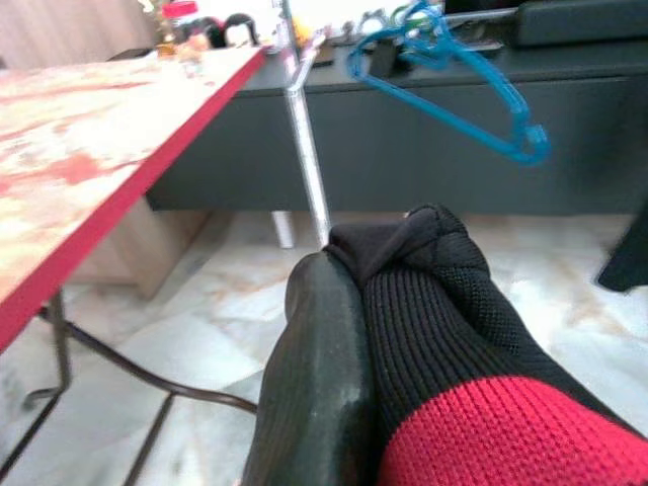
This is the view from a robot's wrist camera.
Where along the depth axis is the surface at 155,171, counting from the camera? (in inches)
about 13.2 in

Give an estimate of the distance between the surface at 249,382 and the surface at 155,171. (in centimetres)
about 74.6 cm

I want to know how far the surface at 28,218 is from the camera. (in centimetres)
about 25.0 cm

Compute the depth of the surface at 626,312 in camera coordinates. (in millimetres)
about 990 mm

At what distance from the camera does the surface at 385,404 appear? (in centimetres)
about 6.3 cm

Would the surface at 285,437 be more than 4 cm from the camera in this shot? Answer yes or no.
yes

